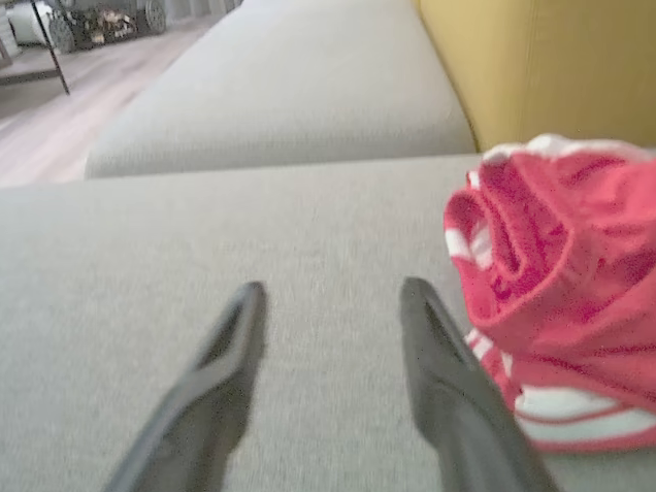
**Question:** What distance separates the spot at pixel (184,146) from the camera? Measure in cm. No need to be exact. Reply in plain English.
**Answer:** It's roughly 69 centimeters from the lens.

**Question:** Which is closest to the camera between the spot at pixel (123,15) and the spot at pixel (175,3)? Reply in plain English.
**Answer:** I'd say the spot at pixel (123,15).

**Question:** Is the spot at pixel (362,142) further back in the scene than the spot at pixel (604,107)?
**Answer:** yep

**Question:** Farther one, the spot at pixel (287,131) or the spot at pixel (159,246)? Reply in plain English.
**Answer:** Looks like the spot at pixel (287,131).

